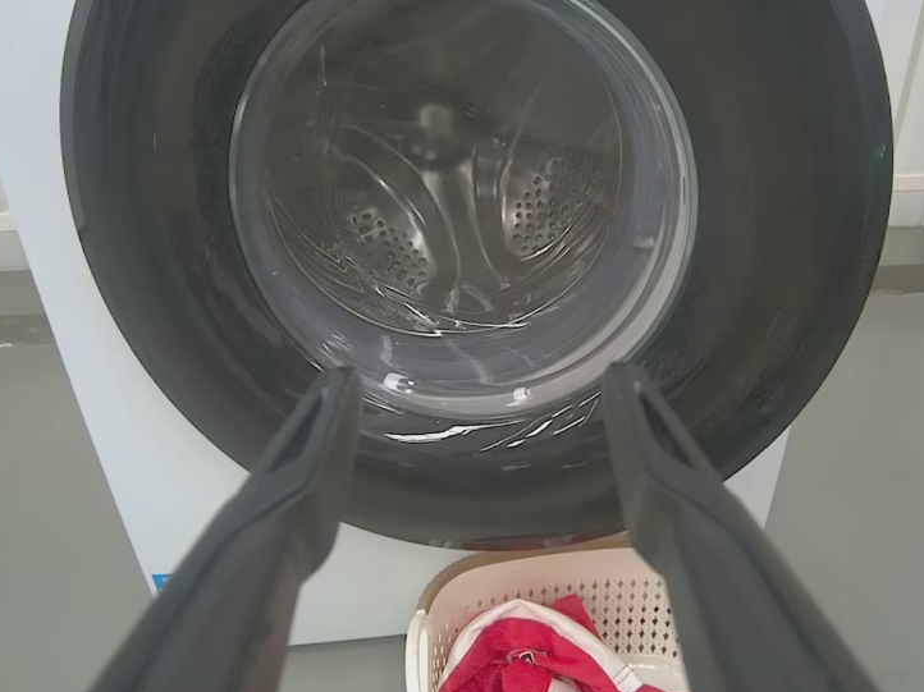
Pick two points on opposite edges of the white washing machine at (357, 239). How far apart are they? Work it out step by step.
True size ≈ 56.8 cm
Edges: (23, 239), (881, 239)
Size in the image = 881 - 23 = 858 px
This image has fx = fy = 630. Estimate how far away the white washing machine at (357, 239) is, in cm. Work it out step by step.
Distance from the camera = focal length × true size / size in the image = 630 × 56.8 / 858 = 41.7 cm
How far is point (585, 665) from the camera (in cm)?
50.7
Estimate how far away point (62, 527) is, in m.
0.85
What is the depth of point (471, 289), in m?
0.52
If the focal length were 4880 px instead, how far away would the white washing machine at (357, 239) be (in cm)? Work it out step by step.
Distance from the camera = focal length × true size / size in the image = 4880 × 56.8 / 858 = 323.1 cm
